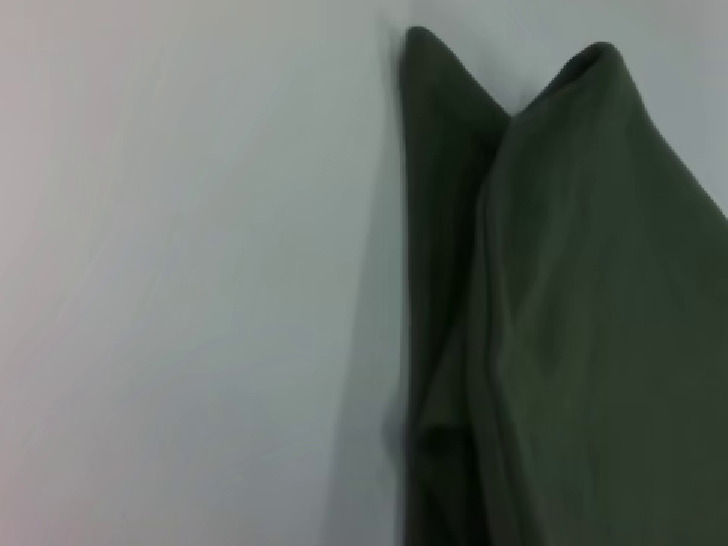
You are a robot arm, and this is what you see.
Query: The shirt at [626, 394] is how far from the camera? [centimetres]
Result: 29.3 centimetres
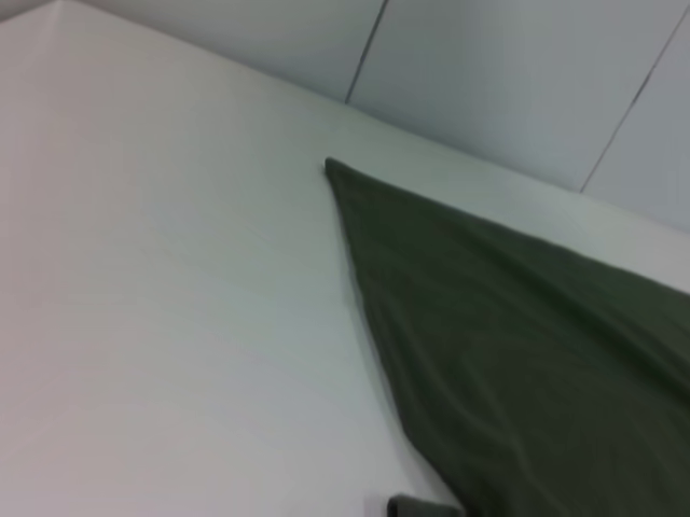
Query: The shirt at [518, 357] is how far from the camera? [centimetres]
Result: 41.7 centimetres
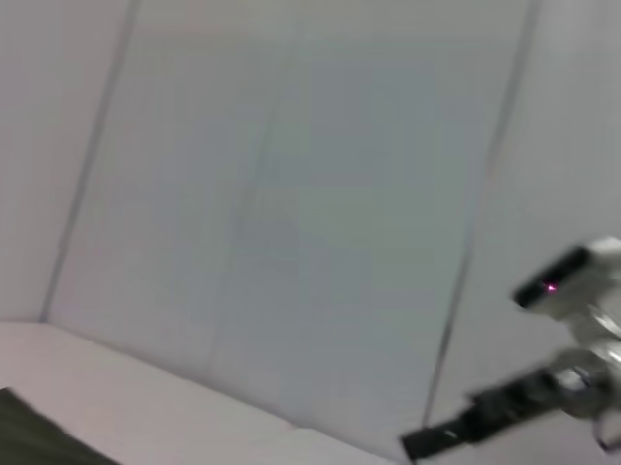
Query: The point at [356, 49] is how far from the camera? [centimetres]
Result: 98.6 centimetres
